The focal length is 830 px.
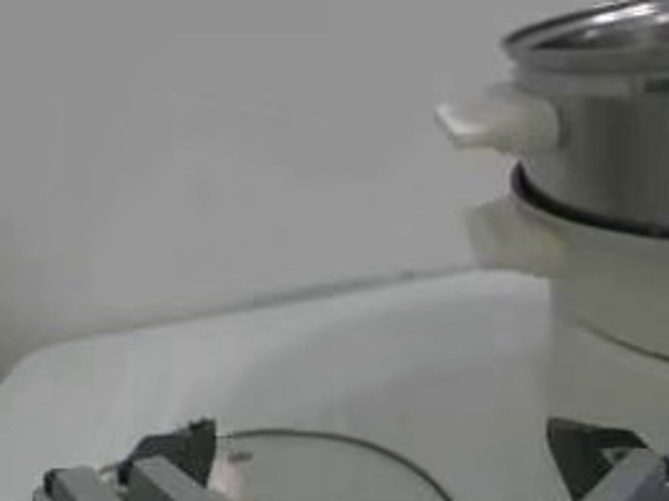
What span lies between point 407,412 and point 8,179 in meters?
0.417

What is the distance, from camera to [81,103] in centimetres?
69.8

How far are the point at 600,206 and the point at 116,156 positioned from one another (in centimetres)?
47.7

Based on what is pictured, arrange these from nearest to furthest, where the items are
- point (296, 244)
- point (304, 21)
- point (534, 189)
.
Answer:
point (534, 189) < point (304, 21) < point (296, 244)

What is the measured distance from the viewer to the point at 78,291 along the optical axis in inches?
29.61

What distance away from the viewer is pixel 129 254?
74.0cm

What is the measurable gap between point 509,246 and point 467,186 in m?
0.323

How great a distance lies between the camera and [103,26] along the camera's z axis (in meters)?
0.676

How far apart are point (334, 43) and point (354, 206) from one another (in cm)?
14.1

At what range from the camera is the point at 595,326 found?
14.86 inches

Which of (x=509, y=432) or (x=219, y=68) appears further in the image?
(x=219, y=68)

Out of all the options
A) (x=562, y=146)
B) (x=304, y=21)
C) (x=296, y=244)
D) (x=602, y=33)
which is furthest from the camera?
(x=296, y=244)

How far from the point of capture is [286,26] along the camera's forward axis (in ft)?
2.213

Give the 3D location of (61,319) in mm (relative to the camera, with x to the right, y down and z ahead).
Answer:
(-252, 63, 761)

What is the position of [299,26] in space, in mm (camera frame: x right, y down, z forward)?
(-29, -184, 674)

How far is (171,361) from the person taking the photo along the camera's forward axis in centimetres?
66.4

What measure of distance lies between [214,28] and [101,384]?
0.300m

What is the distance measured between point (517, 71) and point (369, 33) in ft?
1.033

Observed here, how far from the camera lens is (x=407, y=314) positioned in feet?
2.188

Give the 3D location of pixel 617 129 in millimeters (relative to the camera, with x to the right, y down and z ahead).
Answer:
(111, -48, 322)

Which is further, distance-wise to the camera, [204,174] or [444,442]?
[204,174]

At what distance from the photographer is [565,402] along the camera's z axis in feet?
1.404

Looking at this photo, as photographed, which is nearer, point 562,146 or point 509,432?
point 562,146
